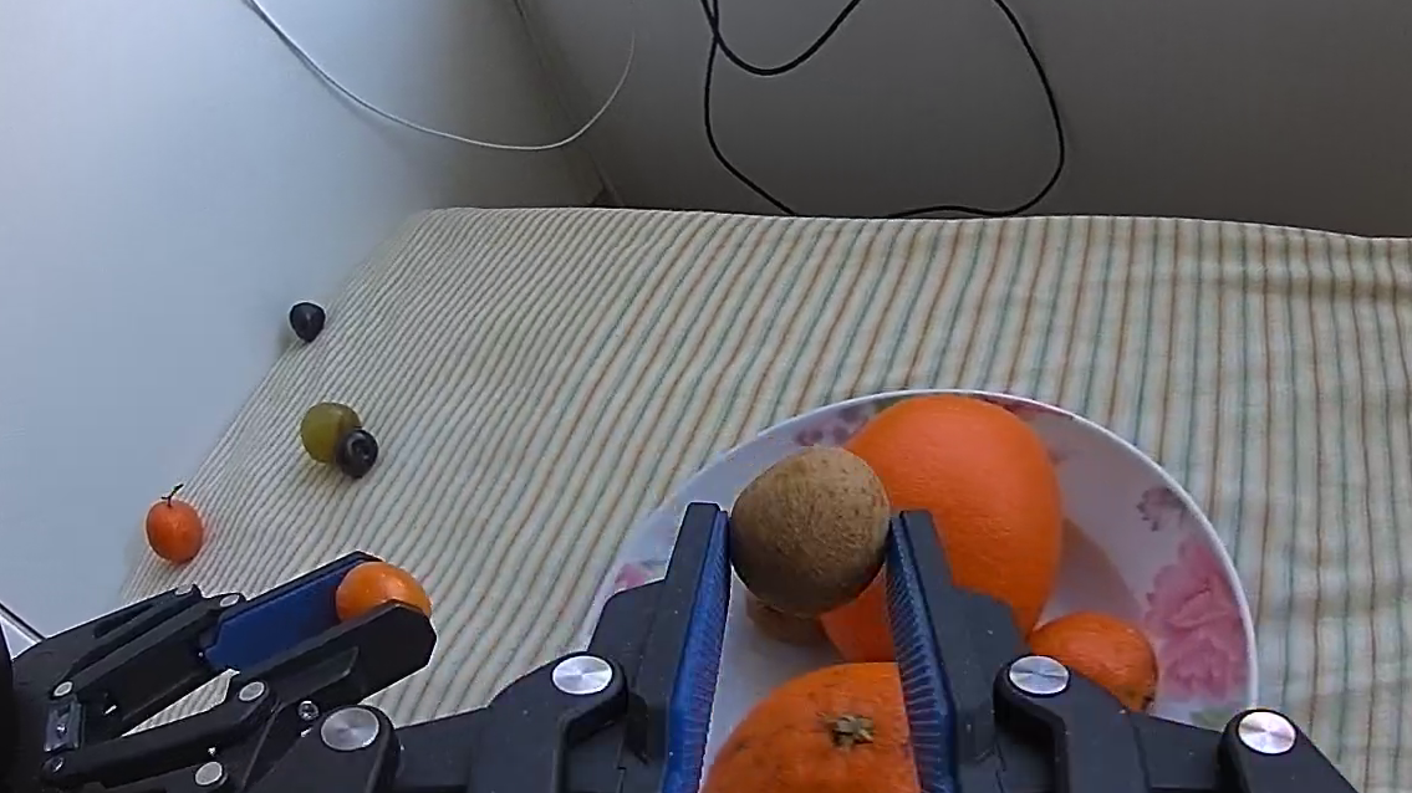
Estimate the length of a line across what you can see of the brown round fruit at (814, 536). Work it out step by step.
Actual span ≈ 2.4 cm
Edges: (774, 464), (851, 601)
Span in pixels = √((851 - 774)² + (601 - 464)²) = 157 px
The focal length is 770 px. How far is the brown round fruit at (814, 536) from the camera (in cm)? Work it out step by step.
Distance from the camera = focal length × actual span / span in pixels = 770 × 2.4 / 157 = 11.8 cm
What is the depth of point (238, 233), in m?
0.408
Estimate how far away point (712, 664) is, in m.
0.093
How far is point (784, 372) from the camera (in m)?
0.307
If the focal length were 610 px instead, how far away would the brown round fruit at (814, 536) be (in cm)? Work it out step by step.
Distance from the camera = focal length × actual span / span in pixels = 610 × 2.4 / 157 = 9.3 cm
